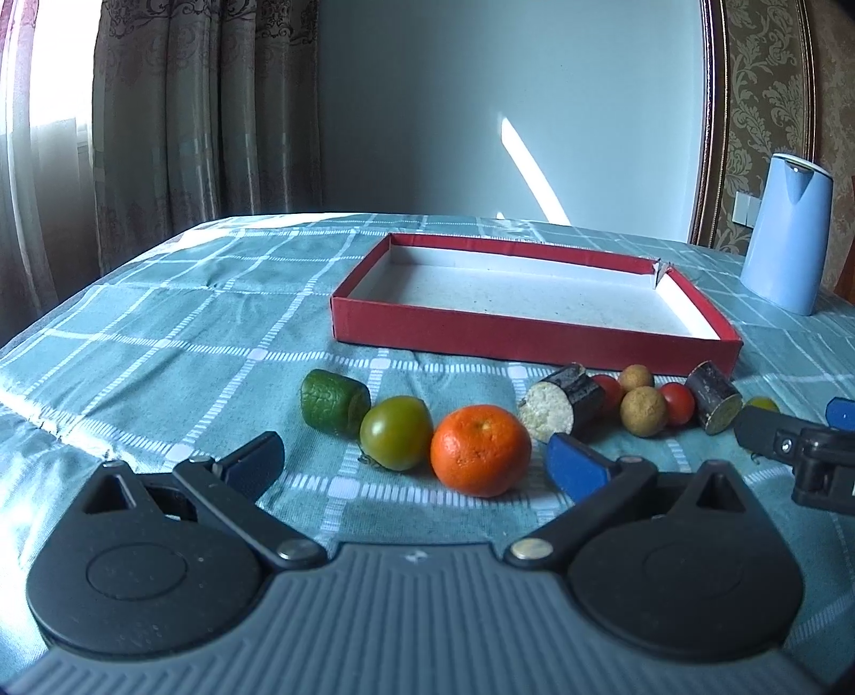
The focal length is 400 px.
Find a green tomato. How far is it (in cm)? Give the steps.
Position in the image: (396, 430)
Edge pixels: (389, 469), (402, 396)
Apparent size = √((402 - 389)² + (469 - 396)²) = 74 px
Physical size ≈ 3.4 cm
Depth = focal length · physical size / apparent size = 400 · 3.4 / 74 = 18.4 cm
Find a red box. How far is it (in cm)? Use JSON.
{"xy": [428, 293], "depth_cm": 36.3}
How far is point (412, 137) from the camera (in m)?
1.153
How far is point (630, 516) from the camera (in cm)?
7.0
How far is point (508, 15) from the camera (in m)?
0.874
